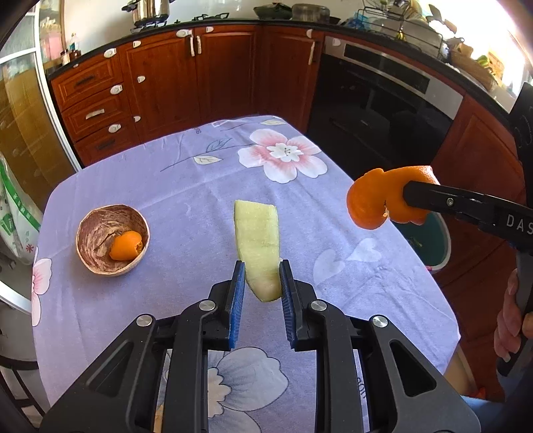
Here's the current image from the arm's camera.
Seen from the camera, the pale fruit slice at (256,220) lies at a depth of 6.0 inches.
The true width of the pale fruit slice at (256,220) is 1.1 inches.
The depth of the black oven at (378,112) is 22.5 inches.
